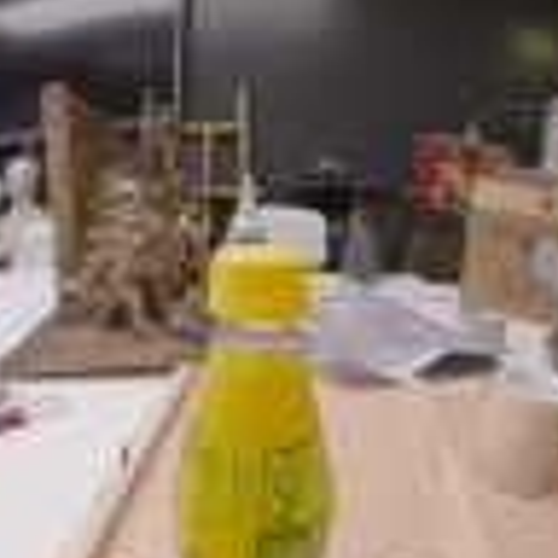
Input: What's the depth of the surface at x=334, y=229 in this frame? Give it in meters. A rough figure will do.
Output: 2.0m.
Input: Does the surface at x=473, y=31 lie beyond 1m of the camera?
Output: Yes.
Input: Give the 3D distance separating the surface at x=473, y=31 and the surface at x=450, y=78. Give it in meters. A rough figure will do.
Output: 0.4m.
Input: please estimate depth for the surface at x=549, y=415
Give it in meters. A rough figure will do.
Output: 0.4m.
Input: Work out how far the surface at x=334, y=206 is from the camera's viewpoint. Give it in meters. A rough figure will do.
Output: 2.5m.
Input: When you look at this photo, can you tell me which of the two, the surface at x=450, y=78 or the surface at x=287, y=491, is positioned farther away from the camera that took it?
Output: The surface at x=450, y=78.
